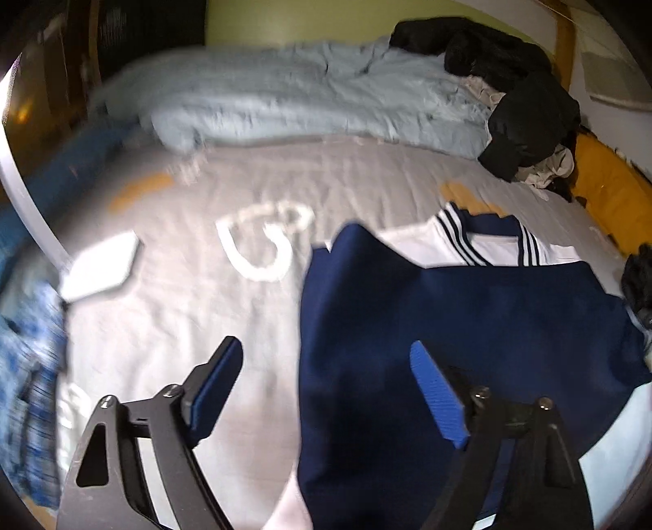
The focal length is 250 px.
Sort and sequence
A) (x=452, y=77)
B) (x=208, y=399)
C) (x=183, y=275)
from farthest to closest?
(x=452, y=77) → (x=183, y=275) → (x=208, y=399)

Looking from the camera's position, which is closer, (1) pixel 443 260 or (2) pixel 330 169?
(1) pixel 443 260

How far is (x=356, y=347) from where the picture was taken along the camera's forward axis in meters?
0.169

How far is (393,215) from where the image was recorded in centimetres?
31.7

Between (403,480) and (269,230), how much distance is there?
281 mm

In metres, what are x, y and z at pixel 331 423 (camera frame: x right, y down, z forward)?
(0.004, 0.096, 0.138)

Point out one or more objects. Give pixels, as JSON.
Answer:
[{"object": "beige garment", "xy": [549, 170]}]

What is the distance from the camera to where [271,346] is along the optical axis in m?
0.190

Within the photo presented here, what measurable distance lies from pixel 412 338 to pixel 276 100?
1.762 ft

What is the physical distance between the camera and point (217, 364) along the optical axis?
85mm

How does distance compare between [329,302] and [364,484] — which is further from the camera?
[329,302]

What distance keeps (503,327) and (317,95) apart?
635 millimetres

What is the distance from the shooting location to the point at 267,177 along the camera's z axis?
37.7cm

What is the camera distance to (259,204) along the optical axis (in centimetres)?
32.8

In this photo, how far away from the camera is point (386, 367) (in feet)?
0.527

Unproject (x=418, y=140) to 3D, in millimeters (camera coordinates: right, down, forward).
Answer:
(212, -298, 479)

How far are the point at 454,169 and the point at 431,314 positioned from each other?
388 millimetres

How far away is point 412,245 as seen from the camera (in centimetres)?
26.6
